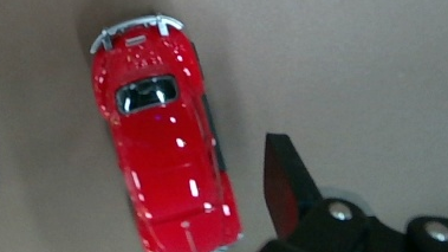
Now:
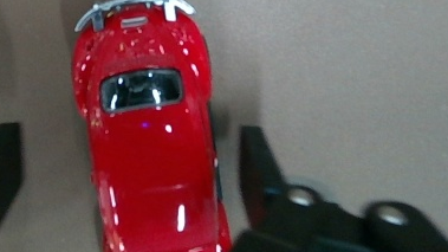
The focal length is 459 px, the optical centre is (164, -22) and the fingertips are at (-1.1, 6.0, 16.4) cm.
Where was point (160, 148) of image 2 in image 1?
[168, 136]
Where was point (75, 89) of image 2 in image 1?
[96, 97]
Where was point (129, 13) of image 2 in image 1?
[131, 33]
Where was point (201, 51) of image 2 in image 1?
[191, 57]
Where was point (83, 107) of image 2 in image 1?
[104, 110]
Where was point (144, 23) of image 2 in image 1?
[144, 40]
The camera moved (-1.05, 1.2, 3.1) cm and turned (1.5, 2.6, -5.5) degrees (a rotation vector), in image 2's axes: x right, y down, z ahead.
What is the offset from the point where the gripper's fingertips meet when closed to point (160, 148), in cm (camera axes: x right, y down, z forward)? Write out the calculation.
Match in image 1: (168, 136)
Lens distortion: small
Without the rotation = (168, 136) rotated by (-1.5, -2.6, 5.5) degrees = (131, 148)
Disparity in x = 131 − 160 = -29 px
Pixels from centre = 131 − 164 = -33 px
Depth = (focal length × move right − pixels from centre × move ahead) / disparity = (459 × (-1.05) − (-33) × 3.1) / (-29) = (-481.95 − (-102.3)) / (-29) = -379.65 / (-29) = 13.1 cm
Right of the camera = (x − centre x) × depth / focal length = (160 − 164) × 13.1 / 459 = -0.1 cm
Down from the camera = (y − centre y) × depth / focal length = (148 − (-22)) × 13.1 / 459 = 4.9 cm
Offset = (right, down, depth) − fingertips = (-0.1, 4.9, 13.1) − (-1.1, 6.0, 16.4) = (1.0, -1.1, -3.3) cm
Between the fingers? maybe
